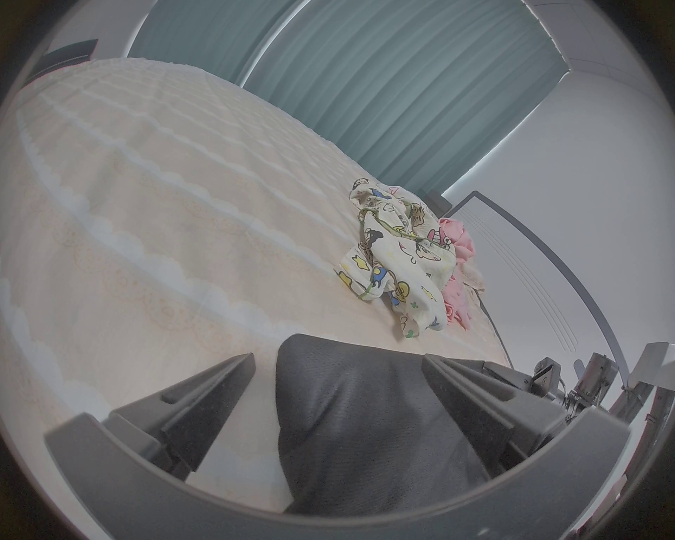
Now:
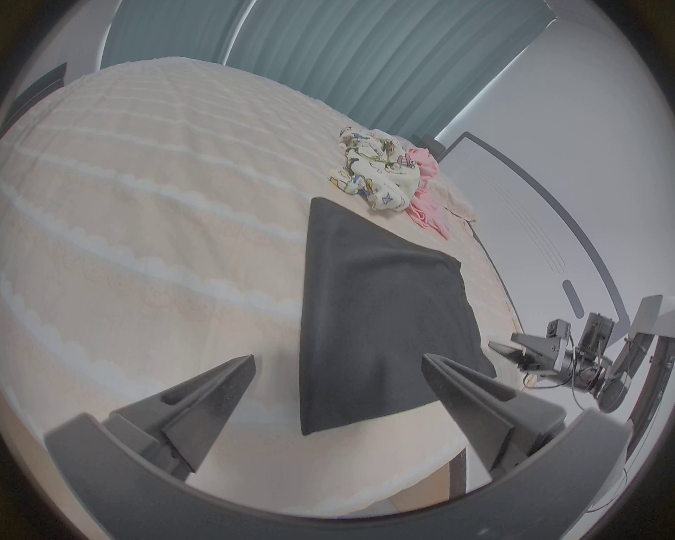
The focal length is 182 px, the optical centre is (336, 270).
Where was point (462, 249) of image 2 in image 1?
[477, 333]
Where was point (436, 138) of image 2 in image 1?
[442, 195]
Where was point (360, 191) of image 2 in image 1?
[384, 295]
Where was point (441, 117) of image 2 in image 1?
[449, 173]
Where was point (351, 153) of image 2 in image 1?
[369, 219]
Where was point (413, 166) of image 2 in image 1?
[448, 246]
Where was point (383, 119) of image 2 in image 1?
[391, 170]
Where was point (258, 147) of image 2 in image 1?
[218, 202]
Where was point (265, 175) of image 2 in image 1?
[206, 282]
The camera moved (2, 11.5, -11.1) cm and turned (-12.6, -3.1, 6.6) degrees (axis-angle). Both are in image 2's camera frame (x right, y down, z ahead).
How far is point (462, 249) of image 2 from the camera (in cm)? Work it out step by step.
Match in image 1: (477, 333)
Lens distortion: too large to triangulate
Estimated depth: about 56.3 cm
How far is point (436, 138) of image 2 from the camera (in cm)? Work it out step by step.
Match in image 1: (442, 195)
Lens distortion: too large to triangulate
Estimated depth: about 125.9 cm
